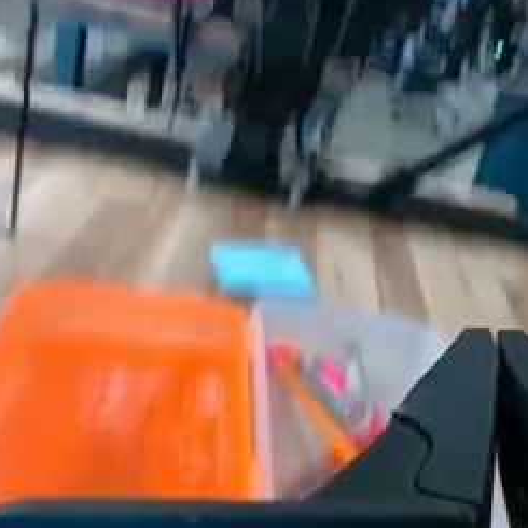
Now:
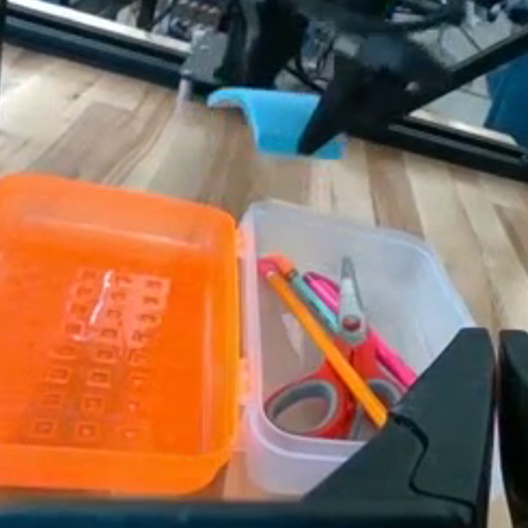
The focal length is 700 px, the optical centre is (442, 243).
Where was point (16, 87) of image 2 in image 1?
[36, 184]
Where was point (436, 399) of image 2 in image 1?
on the gripper
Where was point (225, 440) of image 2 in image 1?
out of view
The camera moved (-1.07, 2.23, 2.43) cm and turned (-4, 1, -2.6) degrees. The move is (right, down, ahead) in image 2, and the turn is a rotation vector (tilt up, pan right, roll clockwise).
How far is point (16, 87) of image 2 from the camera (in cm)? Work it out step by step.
In image 1: (36, 184)
Lens distortion: too large to triangulate
Depth by eye ≈ 59.3 cm
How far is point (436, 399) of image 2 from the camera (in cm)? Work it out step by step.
In image 1: it moves with the camera, so can't triangulate
Depth by eye ≈ 7.9 cm
